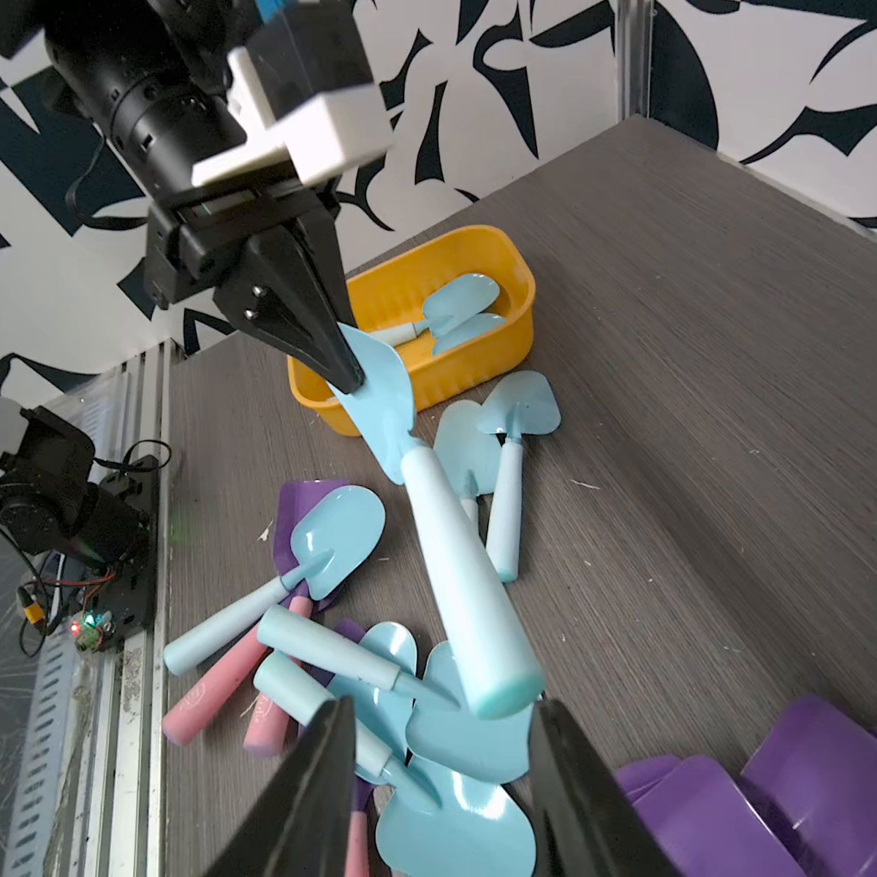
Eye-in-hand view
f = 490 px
Whether the pale handle located at <498, 665> is to the gripper's right. (Y/N) -> Y.
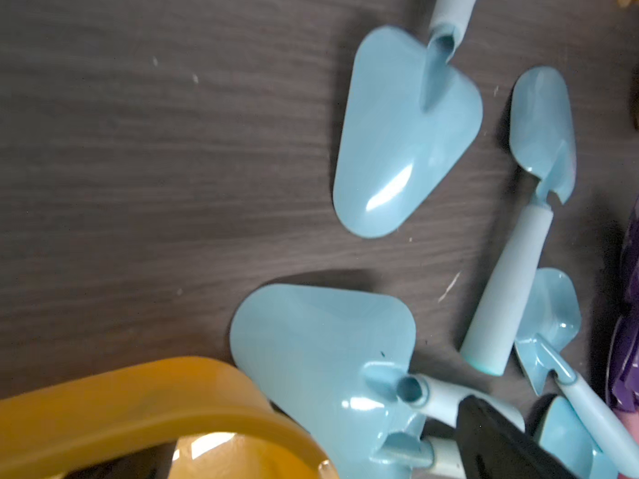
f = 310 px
Whether the pale handle located at <486, 345> is to the gripper's right. (Y/N) -> Y.
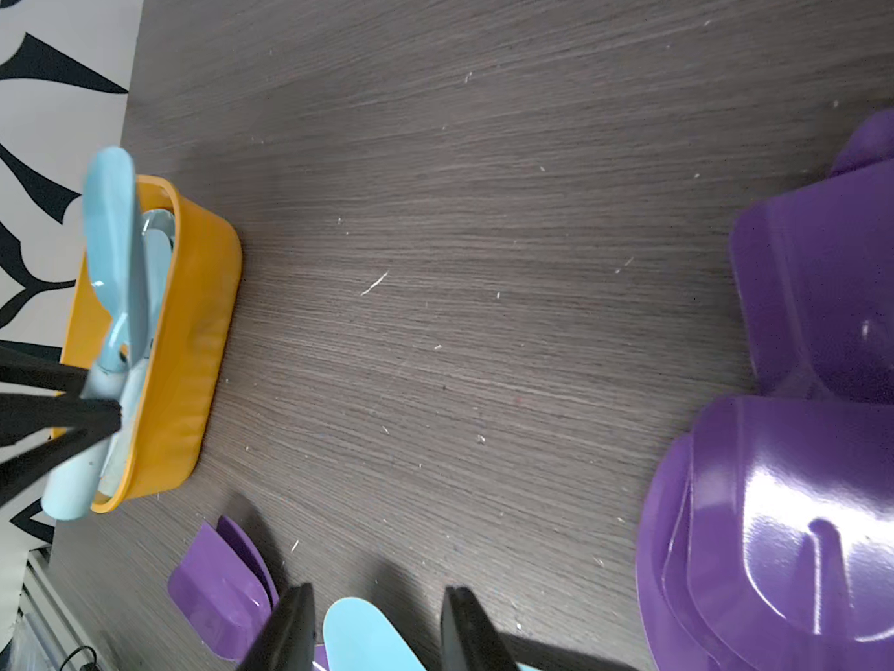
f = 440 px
Whether the yellow box located at <203, 281> is to the gripper's right. (Y/N) -> N.
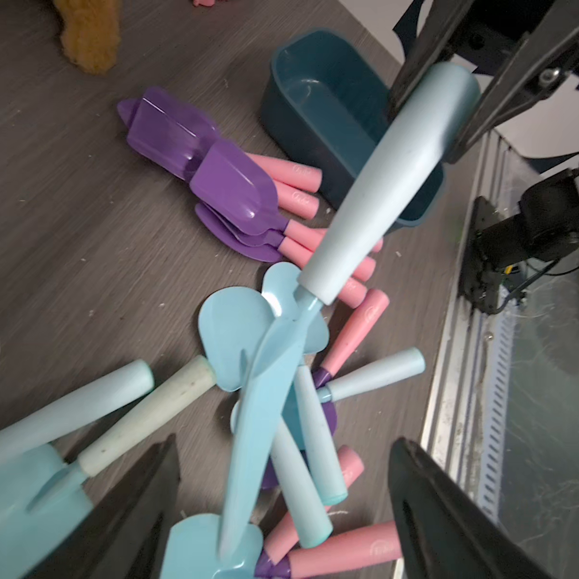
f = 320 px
Whether the pale handle located at <187, 384> is to the gripper's right. (Y/N) -> N.
